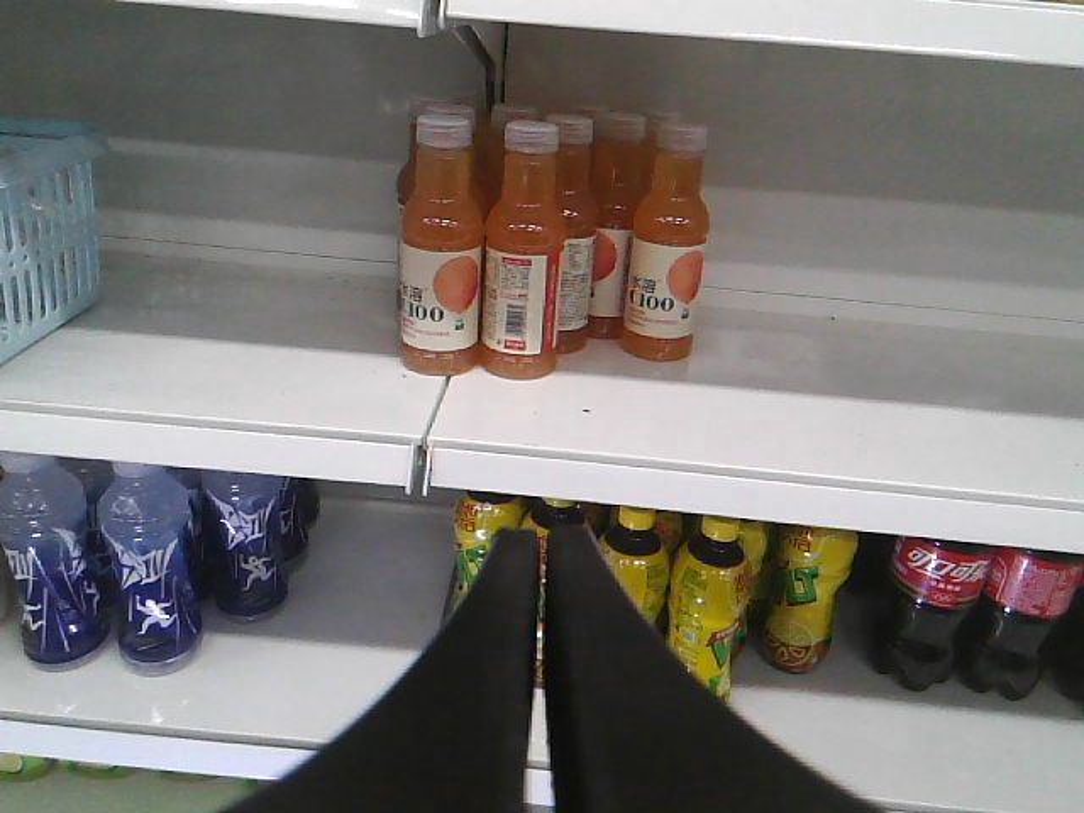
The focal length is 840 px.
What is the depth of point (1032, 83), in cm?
77.3
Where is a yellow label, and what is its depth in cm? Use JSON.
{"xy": [708, 597], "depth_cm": 69.2}
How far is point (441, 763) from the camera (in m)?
0.06
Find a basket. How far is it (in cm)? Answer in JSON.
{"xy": [46, 190], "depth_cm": 65.1}
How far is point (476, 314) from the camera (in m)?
0.68
